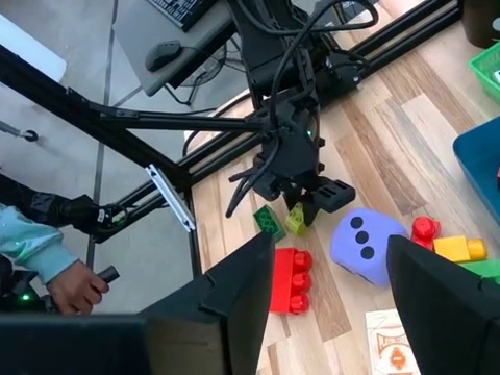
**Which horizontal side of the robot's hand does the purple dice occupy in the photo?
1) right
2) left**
1

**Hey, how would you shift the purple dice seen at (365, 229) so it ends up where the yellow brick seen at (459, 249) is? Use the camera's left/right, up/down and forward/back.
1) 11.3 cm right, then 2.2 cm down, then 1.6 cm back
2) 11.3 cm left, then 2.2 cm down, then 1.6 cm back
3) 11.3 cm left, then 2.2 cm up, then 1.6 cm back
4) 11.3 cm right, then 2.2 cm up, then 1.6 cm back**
1

